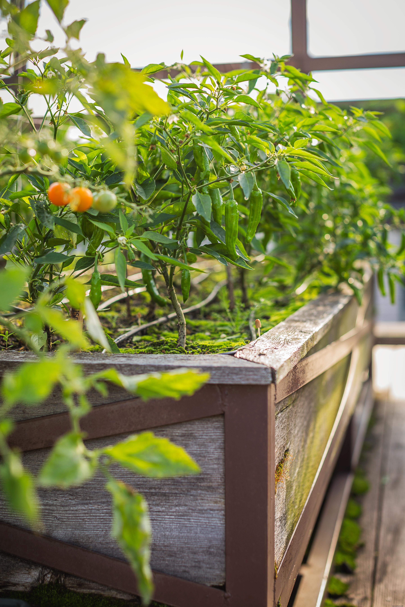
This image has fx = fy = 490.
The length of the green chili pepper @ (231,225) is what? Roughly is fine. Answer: 9 centimetres.
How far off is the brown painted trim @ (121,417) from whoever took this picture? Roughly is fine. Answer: 53 centimetres.
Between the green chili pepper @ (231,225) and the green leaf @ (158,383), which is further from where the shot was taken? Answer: The green chili pepper.
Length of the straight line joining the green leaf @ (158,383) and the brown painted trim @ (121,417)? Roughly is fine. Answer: 18 centimetres.
